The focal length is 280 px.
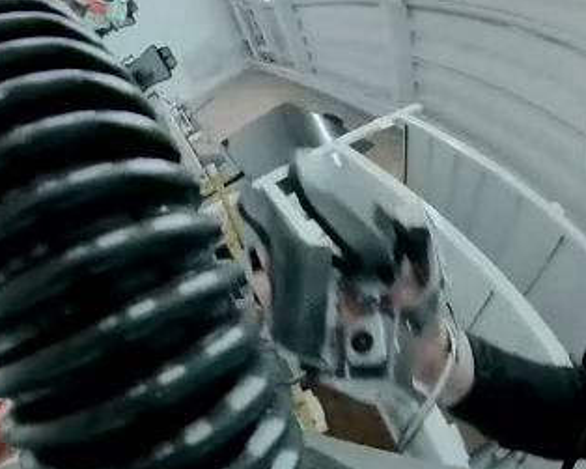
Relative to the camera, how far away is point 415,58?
252.3 cm

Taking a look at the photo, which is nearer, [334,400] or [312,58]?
[334,400]

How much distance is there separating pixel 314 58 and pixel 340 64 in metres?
0.639

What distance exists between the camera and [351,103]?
3.217 m

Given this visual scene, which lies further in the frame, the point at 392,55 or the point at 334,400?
the point at 392,55

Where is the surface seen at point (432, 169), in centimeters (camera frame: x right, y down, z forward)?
(78.1, -37.7, 160.9)

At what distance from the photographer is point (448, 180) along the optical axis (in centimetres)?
152.4

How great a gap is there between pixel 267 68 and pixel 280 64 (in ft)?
0.731

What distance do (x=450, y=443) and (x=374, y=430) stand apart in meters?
0.679

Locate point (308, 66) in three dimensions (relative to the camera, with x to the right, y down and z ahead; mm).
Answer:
(327, -2546, 4214)

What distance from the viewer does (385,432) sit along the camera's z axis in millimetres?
1129

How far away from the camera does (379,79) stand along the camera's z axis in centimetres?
314.1

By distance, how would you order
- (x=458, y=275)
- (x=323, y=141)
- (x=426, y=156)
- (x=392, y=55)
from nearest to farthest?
(x=458, y=275) → (x=426, y=156) → (x=323, y=141) → (x=392, y=55)

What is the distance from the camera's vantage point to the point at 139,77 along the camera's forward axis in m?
3.265

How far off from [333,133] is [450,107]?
4.275 ft

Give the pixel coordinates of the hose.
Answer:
[86, 303]

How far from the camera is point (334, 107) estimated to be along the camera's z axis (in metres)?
3.328

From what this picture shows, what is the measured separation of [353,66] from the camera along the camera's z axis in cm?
341.0
